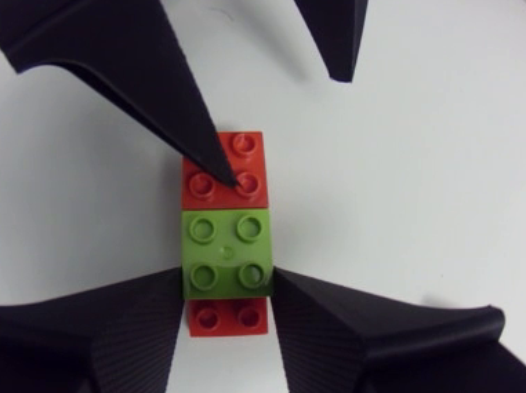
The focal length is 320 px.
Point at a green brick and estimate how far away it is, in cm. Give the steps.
Position in the image: (227, 235)
Edges: (182, 254), (271, 254)
Size in pixels = 271 - 182 = 89 px
True size ≈ 2.9 cm
Distance = focal length * true size / size in pixels = 320 * 2.9 / 89 = 10.4 cm
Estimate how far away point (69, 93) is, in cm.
16.0
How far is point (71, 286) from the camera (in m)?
0.13
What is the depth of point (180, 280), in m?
0.10
